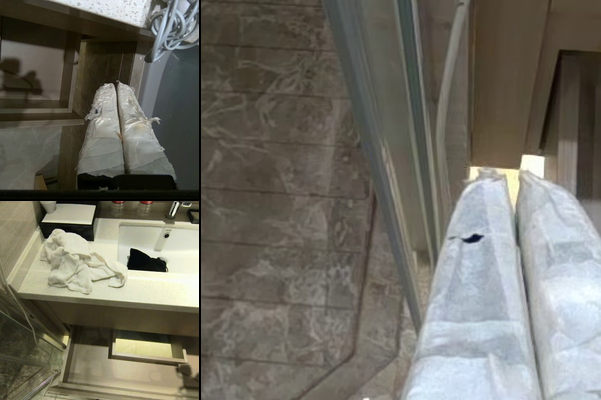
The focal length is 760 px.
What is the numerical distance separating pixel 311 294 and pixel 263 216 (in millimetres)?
120

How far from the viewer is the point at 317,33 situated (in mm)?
1060

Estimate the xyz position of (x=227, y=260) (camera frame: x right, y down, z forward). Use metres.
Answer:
(-0.212, 0.074, 0.938)

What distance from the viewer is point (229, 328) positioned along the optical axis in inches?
35.56

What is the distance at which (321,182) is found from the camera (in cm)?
97.7

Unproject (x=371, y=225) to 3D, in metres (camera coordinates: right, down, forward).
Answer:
(-0.037, 0.032, 0.956)

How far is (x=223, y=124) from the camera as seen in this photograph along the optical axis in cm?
101.4

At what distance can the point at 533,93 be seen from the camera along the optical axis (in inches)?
25.71

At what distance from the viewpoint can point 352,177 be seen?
97.8 centimetres

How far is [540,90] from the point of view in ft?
2.138

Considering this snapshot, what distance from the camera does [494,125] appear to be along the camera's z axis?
2.330 feet

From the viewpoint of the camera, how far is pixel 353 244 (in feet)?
3.105

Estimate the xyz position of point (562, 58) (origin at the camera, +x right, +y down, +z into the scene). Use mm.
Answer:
(137, -121, 652)
